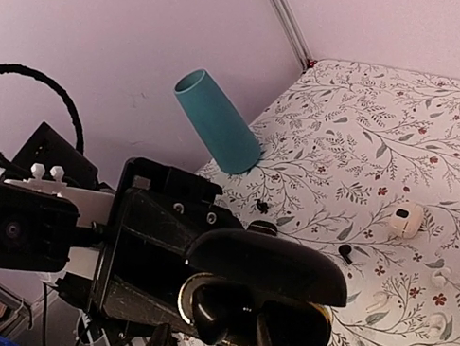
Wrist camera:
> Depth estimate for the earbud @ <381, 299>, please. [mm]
~344 mm
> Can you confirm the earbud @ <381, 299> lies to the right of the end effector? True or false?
True
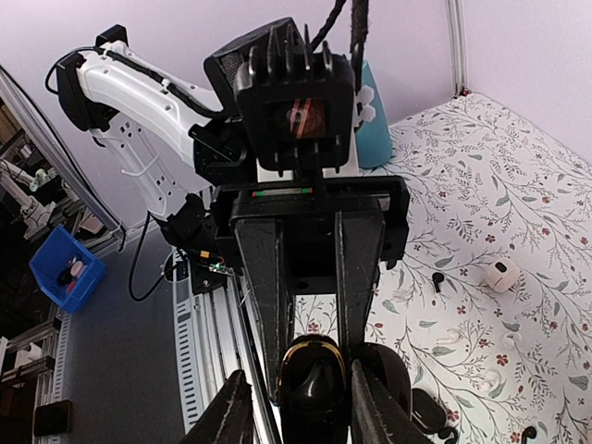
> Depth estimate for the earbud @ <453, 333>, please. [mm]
~367 mm
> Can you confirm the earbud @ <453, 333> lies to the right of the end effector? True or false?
True
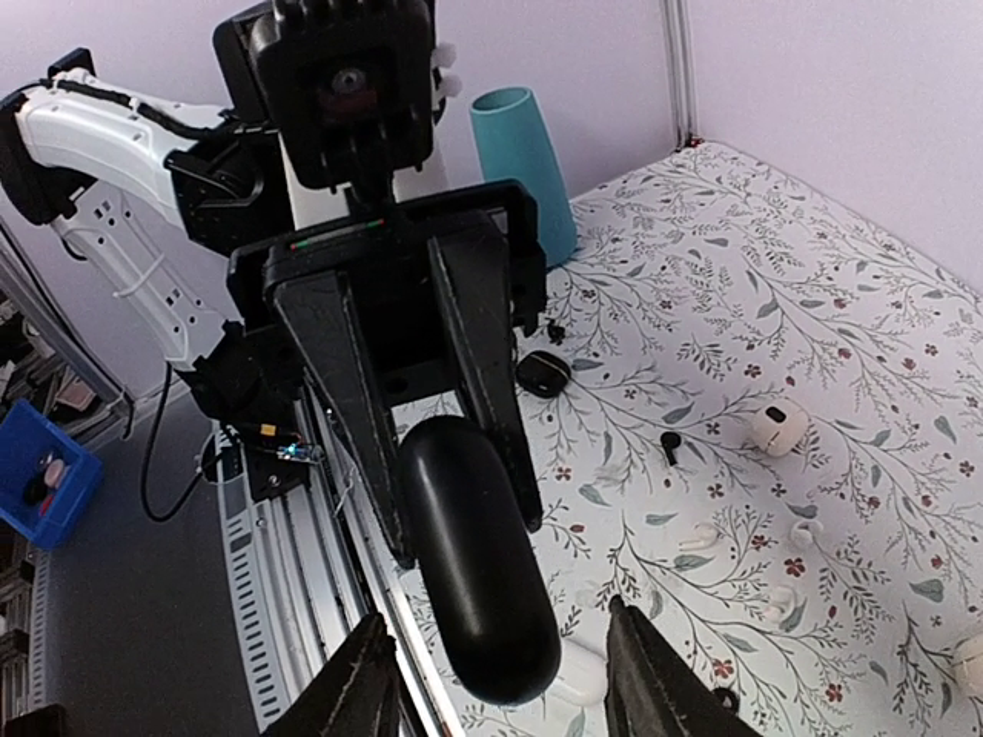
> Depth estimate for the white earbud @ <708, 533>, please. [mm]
~369 mm
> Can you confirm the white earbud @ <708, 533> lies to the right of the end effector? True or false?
True
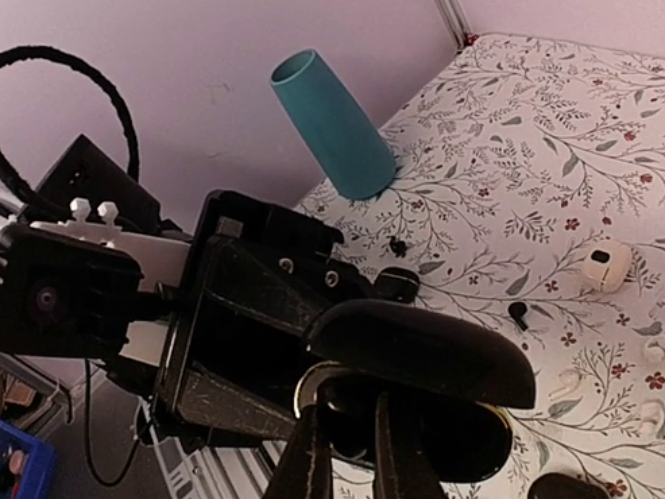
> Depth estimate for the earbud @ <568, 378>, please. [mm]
~346 mm
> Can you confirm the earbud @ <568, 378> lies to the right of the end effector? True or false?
True
